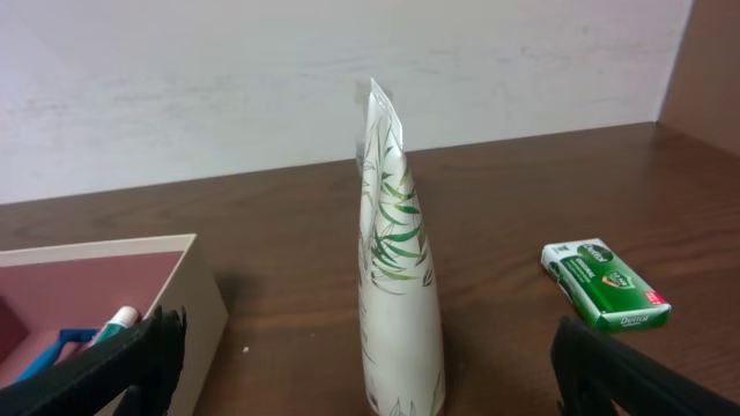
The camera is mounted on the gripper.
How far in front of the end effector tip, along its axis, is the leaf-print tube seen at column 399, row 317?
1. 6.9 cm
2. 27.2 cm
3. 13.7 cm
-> 1
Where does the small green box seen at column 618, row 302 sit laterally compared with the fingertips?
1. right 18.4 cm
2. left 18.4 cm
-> 1
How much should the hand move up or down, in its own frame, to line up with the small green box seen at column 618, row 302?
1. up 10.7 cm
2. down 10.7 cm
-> 2
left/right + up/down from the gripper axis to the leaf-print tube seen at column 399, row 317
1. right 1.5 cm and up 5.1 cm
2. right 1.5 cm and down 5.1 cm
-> 2
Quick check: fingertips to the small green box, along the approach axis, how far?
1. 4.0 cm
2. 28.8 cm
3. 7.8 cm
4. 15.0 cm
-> 4
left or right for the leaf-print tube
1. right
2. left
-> 1
